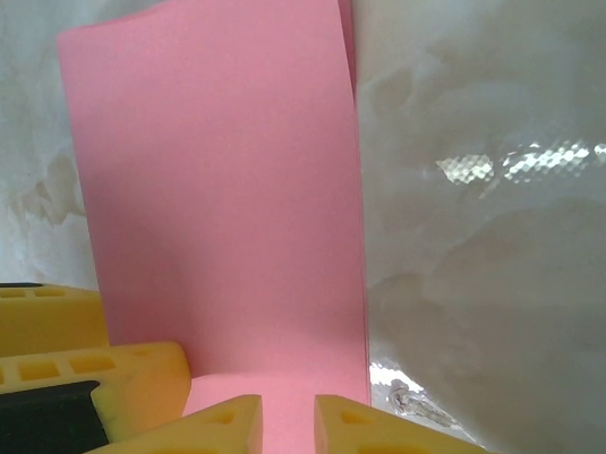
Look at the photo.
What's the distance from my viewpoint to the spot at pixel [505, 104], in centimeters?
7.9
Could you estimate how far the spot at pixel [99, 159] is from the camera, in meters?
0.149
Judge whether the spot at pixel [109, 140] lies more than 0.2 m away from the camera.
no
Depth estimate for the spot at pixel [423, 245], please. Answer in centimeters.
9.2
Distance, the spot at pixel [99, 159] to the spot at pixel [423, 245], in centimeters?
11.2
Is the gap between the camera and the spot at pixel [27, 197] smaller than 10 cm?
no
